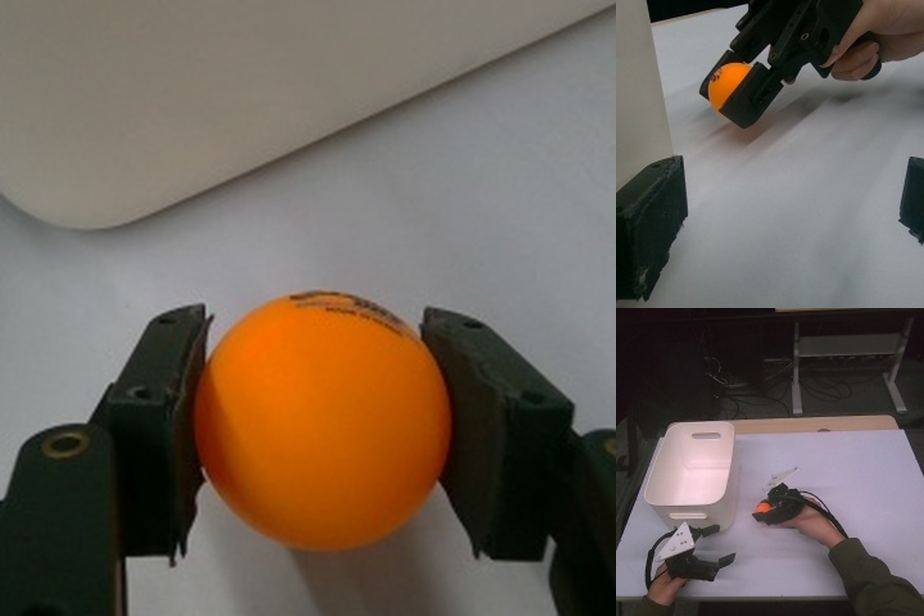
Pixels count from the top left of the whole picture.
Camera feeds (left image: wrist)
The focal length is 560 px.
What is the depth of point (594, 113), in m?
0.162
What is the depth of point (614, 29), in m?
0.178
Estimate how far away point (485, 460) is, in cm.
6.5
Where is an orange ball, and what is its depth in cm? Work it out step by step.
Position in the image: (324, 419)
Endpoints: (323, 293), (323, 550)
Apparent span = 550 − 293 = 257 px
Physical span ≈ 3.2 cm
Depth = focal length × physical span ÷ apparent span = 560 × 3.2 ÷ 257 = 7.0 cm
